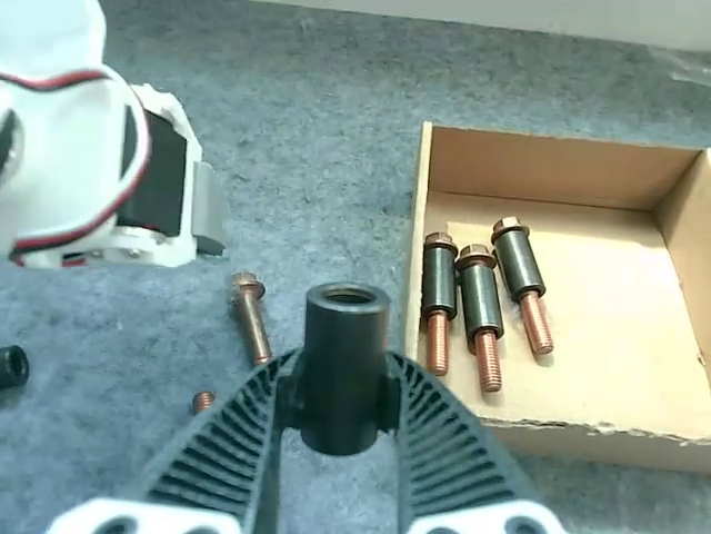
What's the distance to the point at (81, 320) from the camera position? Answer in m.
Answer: 0.246
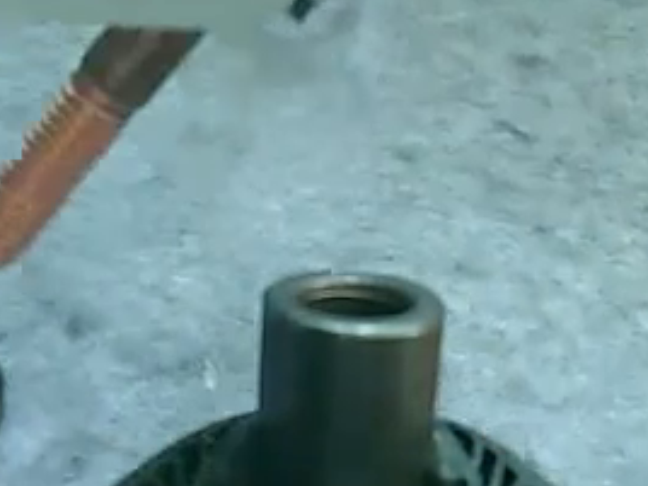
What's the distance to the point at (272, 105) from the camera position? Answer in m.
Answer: 0.296
